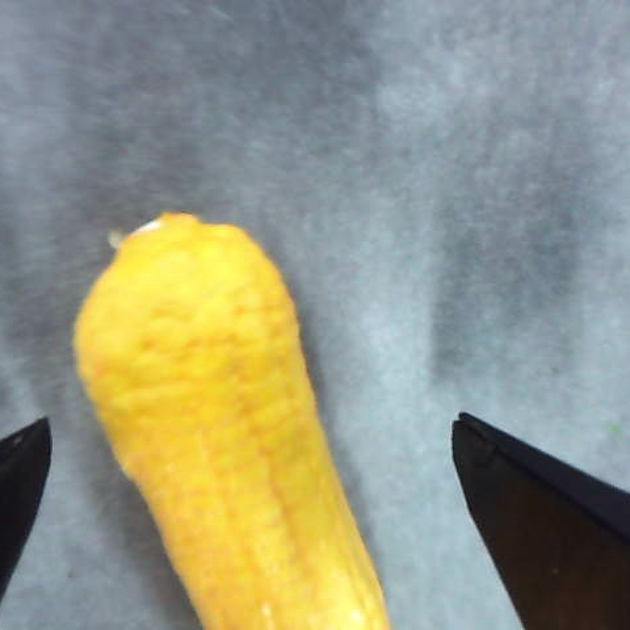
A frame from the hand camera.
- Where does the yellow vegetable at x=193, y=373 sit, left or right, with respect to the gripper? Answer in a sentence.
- From the hand's current position, the yellow vegetable at x=193, y=373 is to the left.
